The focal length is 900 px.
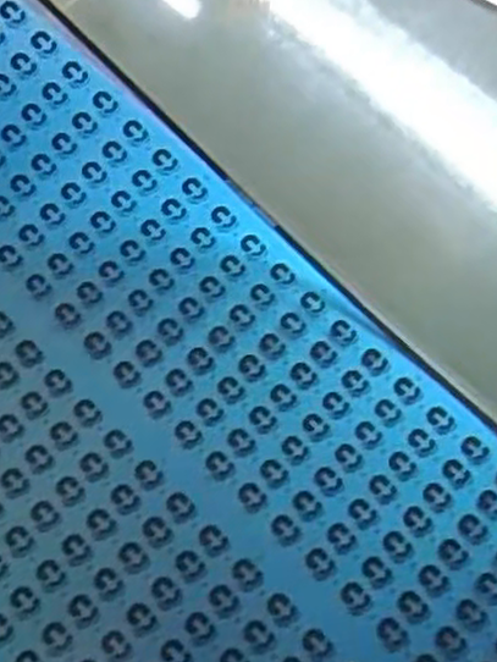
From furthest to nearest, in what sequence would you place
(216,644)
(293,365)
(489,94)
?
(489,94) > (293,365) > (216,644)

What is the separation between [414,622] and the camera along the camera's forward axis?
0.449m

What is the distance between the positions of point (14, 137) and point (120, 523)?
0.213 metres

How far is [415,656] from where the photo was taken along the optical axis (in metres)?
0.444

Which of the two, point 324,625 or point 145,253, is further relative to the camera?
point 145,253

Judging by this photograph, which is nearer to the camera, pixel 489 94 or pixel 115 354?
pixel 115 354

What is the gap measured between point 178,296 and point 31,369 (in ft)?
0.285

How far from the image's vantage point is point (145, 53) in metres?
0.586

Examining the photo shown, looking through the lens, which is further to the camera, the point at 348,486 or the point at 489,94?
the point at 489,94

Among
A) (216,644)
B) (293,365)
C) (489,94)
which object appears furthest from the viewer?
(489,94)

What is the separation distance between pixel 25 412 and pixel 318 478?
0.508 feet

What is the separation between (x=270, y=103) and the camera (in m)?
0.566

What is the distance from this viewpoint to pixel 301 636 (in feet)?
1.467

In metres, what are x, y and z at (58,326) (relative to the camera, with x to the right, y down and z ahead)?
(-0.103, -0.003, 0.491)

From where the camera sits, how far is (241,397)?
484 mm

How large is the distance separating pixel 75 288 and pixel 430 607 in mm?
243

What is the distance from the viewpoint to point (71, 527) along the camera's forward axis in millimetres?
460

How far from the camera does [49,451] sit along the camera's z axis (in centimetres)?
47.1

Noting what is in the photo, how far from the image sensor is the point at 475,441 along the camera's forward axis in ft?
1.575

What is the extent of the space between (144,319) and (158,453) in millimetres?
72

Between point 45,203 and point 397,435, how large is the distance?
0.749ft

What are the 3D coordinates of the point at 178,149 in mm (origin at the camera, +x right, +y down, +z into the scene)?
(-39, -102, 498)

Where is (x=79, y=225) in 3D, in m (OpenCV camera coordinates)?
(-0.093, -0.059, 0.496)
